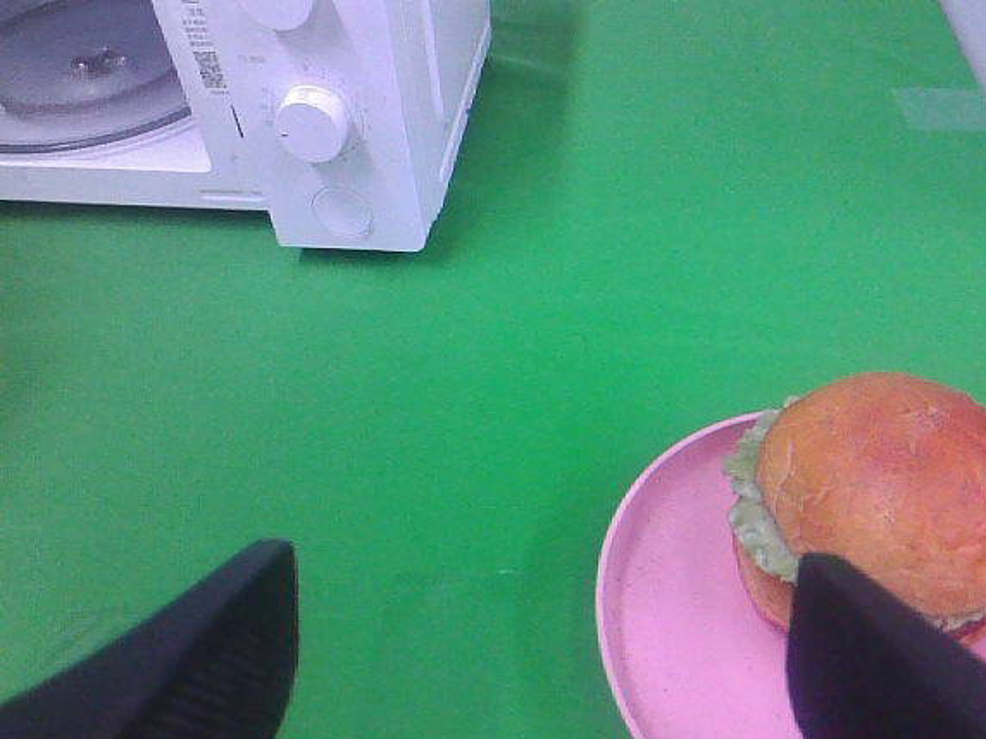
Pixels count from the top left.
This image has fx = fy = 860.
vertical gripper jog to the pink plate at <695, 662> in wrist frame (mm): 166 down
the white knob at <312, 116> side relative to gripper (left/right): left
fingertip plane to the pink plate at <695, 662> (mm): 193
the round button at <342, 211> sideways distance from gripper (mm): 113 left
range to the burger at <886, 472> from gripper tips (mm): 218
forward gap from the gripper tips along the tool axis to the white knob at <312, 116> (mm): 359
